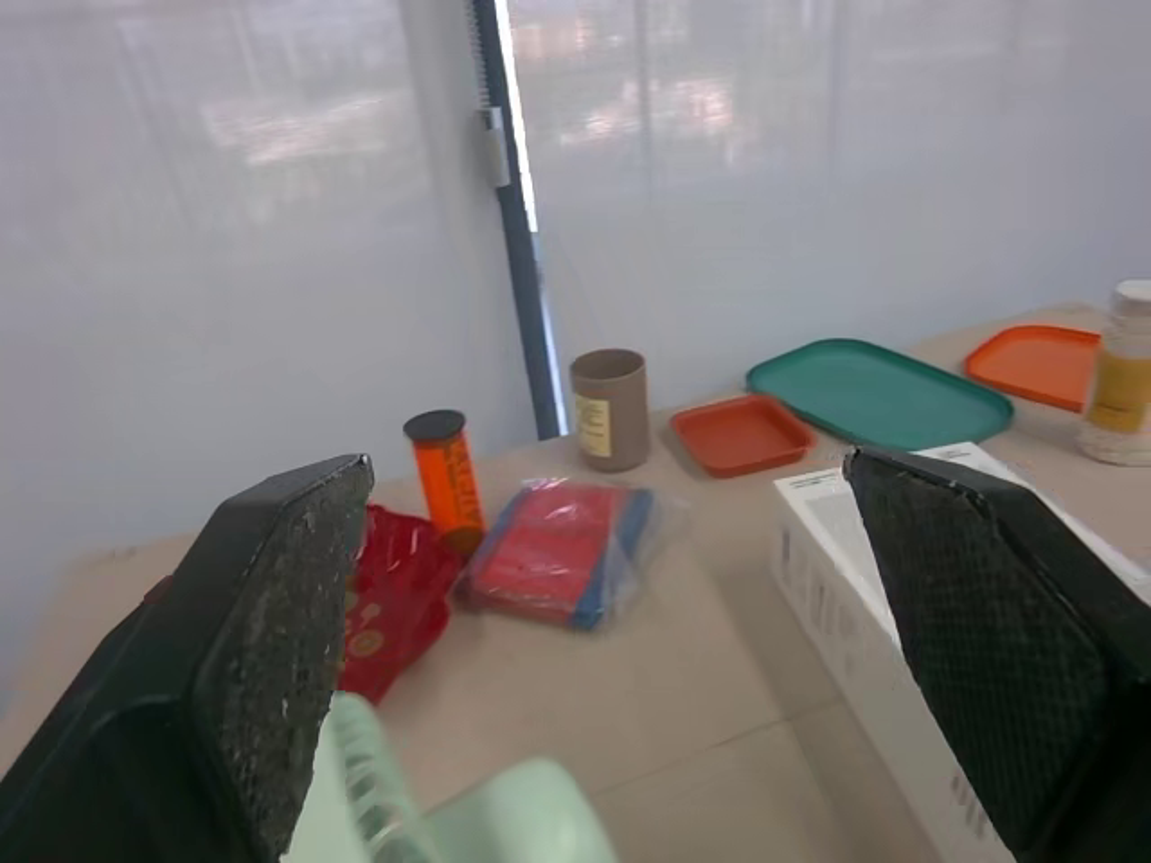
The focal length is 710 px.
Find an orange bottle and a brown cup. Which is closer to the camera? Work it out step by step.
Orange bottle: at (443, 471), depth ≈ 62.0 cm
Brown cup: at (610, 407), depth ≈ 72.9 cm
Depths: 62.0 < 72.9
Answer: orange bottle
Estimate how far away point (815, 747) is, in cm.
43.1
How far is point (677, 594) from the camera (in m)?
0.566
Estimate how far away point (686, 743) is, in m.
0.448
